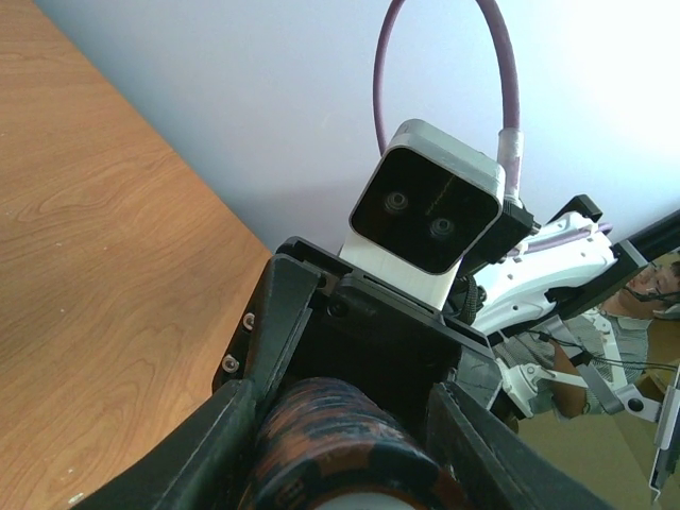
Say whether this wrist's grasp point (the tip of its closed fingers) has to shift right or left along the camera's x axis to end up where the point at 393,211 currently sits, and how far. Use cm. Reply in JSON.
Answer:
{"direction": "right", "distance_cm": 2.0}

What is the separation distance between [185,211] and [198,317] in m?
0.178

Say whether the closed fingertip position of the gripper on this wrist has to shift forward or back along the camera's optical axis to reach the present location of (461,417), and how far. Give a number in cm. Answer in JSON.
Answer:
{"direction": "back", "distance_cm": 2.2}

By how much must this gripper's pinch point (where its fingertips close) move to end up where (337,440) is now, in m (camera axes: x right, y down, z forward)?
(-0.001, -0.004, -0.025)

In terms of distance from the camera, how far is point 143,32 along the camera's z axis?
66.3 cm

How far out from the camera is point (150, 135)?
0.642 metres

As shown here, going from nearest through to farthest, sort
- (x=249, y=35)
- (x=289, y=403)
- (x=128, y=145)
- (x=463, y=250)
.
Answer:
(x=289, y=403) < (x=463, y=250) < (x=128, y=145) < (x=249, y=35)

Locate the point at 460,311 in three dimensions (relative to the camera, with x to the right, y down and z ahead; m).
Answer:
(0.088, 0.039, 0.294)

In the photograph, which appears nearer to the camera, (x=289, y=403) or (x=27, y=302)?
(x=289, y=403)

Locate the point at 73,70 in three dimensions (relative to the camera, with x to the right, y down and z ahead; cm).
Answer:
(-37.4, -26.4, 58.5)

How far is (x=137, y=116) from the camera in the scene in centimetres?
64.5

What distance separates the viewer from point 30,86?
1.634ft

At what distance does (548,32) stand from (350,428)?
661 mm

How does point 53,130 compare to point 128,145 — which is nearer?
point 53,130

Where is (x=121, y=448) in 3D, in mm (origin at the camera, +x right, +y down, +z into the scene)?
(-176, 158, 338)

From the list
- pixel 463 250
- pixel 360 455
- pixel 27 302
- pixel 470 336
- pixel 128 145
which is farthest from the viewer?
pixel 128 145

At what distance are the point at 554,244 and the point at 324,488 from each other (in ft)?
1.212

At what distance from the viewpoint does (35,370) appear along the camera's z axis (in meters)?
0.322

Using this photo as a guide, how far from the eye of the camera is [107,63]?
0.688 m

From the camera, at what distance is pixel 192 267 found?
0.541 m

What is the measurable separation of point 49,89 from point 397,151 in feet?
1.869

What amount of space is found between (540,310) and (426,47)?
0.410 metres

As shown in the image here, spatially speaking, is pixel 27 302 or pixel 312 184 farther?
pixel 312 184

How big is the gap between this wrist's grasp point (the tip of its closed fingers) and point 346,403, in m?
0.002

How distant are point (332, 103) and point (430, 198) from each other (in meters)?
0.580

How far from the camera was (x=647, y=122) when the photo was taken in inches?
23.45

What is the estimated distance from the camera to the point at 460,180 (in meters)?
0.139
